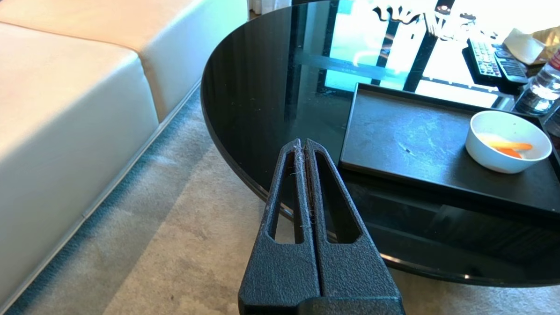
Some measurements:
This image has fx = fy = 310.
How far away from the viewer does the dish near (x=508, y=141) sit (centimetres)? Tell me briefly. The distance from the camera to the dish near (x=508, y=141) is 53.9 centimetres.
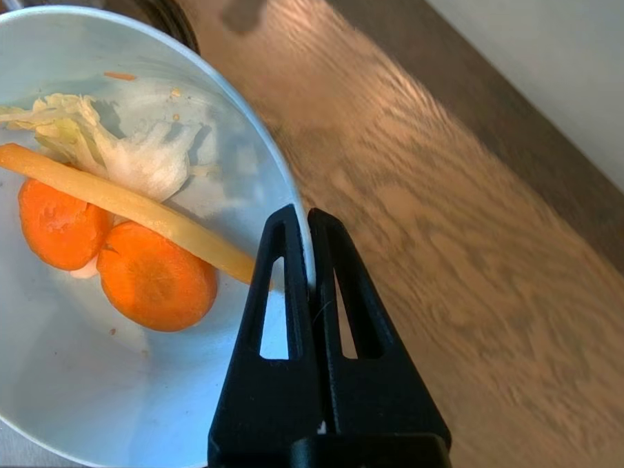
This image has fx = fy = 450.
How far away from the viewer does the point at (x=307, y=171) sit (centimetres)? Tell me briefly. The distance from the camera to the point at (x=307, y=171) is 57.1 centimetres.
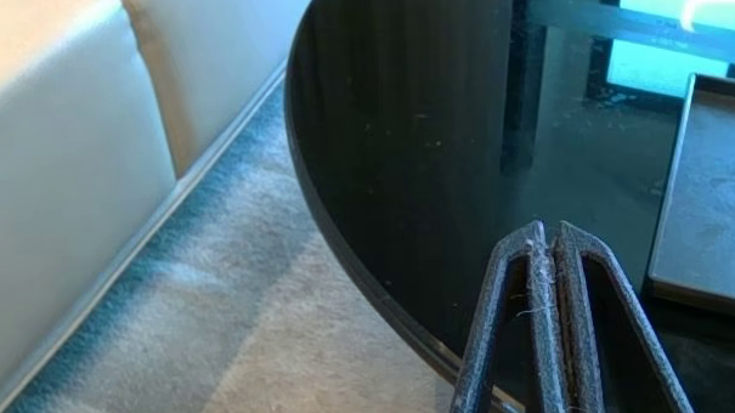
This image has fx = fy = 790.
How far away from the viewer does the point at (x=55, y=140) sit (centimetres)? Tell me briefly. The distance from the camera to the point at (x=55, y=140) is 83.4 centimetres.
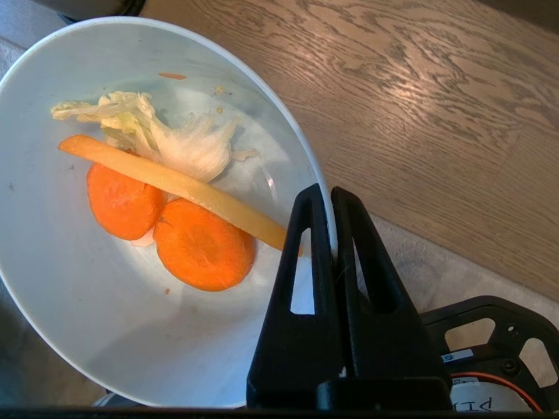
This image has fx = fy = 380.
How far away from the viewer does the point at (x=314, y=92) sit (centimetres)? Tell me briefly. The distance from the camera to the point at (x=314, y=92) is 75.6 centimetres.
